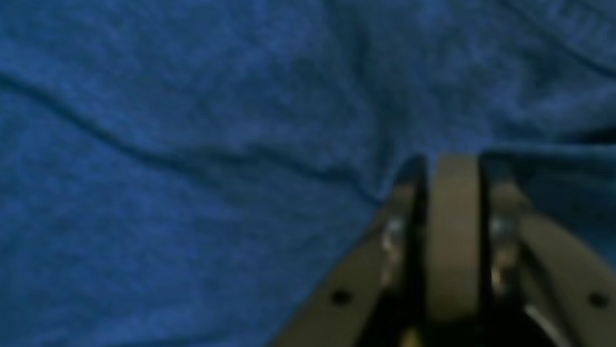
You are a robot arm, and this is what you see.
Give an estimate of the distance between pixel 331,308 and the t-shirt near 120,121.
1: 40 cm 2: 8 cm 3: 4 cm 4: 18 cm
4
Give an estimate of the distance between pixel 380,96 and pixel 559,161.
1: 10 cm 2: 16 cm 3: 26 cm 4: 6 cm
4
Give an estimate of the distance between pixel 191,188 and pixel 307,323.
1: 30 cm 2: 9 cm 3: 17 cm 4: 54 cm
3
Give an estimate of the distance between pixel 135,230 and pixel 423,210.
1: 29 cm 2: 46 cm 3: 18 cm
3
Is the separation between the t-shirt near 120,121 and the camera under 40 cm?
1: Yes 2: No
1
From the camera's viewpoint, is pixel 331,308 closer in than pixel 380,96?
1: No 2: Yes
2
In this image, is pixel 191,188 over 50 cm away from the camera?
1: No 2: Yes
1
